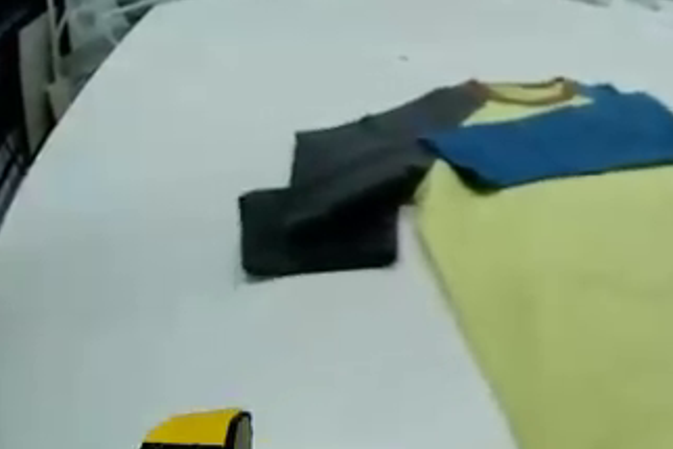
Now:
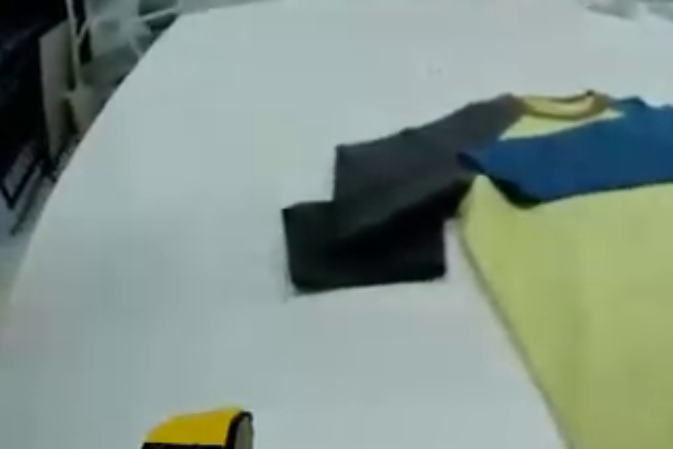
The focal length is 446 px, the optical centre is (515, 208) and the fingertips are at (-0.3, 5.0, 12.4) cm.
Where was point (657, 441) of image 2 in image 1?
[613, 437]
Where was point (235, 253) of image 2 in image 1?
[193, 244]
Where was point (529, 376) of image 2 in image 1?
[479, 368]
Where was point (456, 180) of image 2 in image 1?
[413, 166]
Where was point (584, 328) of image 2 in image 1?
[538, 319]
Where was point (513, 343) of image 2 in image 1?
[463, 333]
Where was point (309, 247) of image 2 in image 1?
[263, 235]
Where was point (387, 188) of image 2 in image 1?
[344, 175]
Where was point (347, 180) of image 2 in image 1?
[305, 167]
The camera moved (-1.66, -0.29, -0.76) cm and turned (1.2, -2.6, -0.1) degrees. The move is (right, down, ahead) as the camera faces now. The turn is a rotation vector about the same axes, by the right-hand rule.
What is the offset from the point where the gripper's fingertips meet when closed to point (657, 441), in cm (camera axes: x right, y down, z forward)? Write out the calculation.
In image 1: (613, 437)
Lens distortion: too large to triangulate
Estimated depth ≈ 20.7 cm
Right of the camera ≈ 7.6 cm
Down from the camera ≈ 12.6 cm
From the fingertips = (right, down, depth) - fingertips = (7.6, 12.6, 20.7) - (-0.3, 5.0, 12.4) = (7.9, 7.6, 8.3) cm
Would closing now pinch that exact spot? no
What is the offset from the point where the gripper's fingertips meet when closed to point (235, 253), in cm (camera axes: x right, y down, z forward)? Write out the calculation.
In image 1: (193, 244)
Lens distortion: too large to triangulate
Estimated depth ≈ 26.6 cm
Right of the camera ≈ -19.7 cm
Down from the camera ≈ 3.2 cm
From the fingertips = (right, down, depth) - fingertips = (-19.7, 3.2, 26.6) - (-0.3, 5.0, 12.4) = (-19.4, -1.8, 14.2) cm
Would closing now pinch that exact spot? no
